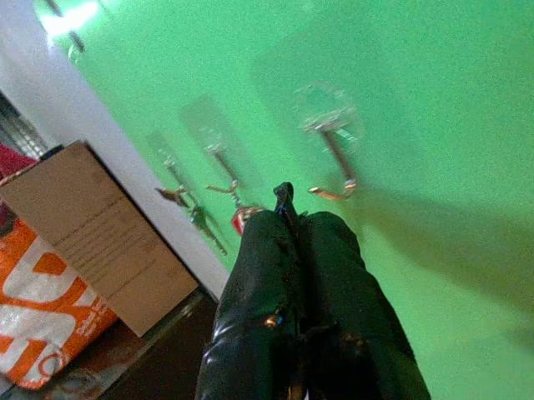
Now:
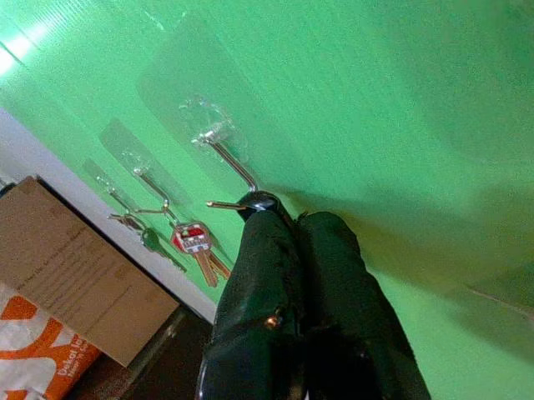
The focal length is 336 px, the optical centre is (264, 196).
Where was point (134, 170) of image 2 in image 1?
[208, 147]
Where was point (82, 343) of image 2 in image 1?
[101, 307]
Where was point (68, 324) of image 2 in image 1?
[93, 286]
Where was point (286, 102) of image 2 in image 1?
[433, 98]
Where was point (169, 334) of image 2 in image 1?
[185, 313]
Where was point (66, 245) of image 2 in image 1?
[102, 211]
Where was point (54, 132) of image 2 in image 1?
[127, 101]
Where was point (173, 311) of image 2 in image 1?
[191, 291]
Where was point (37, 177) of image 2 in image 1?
[86, 143]
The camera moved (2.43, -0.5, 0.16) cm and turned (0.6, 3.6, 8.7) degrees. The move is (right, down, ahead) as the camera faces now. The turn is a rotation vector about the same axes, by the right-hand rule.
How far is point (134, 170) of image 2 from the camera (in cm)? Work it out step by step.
Same point in image 1: (208, 147)
Lens distortion: small
Without the rotation = (208, 147) rotated by (-0.6, -3.6, -8.7) degrees = (180, 161)
Disparity in x = 180 − 134 = 46 px
Pixels from centre = 180 − 264 = -84 px
Depth = (focal length × move right − pixels from centre × move ahead) ÷ disparity = (336 × 2.43 − (-84) × 0.16) ÷ 46 = (816.48 − (-13.44)) ÷ 46 = 829.92 ÷ 46 = 18.0 cm
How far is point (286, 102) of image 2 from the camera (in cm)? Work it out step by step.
Same point in image 1: (433, 98)
Lens distortion: small
Without the rotation = (433, 98) rotated by (-0.6, -3.6, -8.7) degrees = (391, 82)
Disparity in x = 391 − 286 = 105 px
Pixels from centre = 391 − 264 = 127 px
Depth = (focal length × move right − pixels from centre × move ahead) ÷ disparity = (336 × 2.43 − 127 × 0.16) ÷ 105 = (816.48 − 20.32) ÷ 105 = 796.16 ÷ 105 = 7.6 cm
